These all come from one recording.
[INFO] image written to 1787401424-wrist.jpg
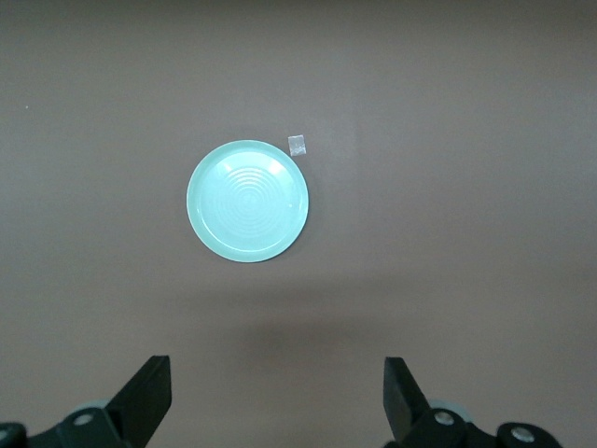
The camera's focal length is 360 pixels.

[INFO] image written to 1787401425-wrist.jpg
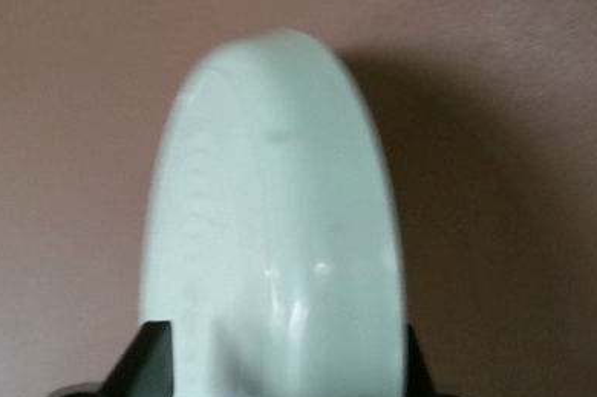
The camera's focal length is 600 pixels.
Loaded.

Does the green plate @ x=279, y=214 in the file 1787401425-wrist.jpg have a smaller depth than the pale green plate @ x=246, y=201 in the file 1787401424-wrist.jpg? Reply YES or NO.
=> YES
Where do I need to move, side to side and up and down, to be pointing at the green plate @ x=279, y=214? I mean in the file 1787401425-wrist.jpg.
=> 0.3 cm right, 4.7 cm up
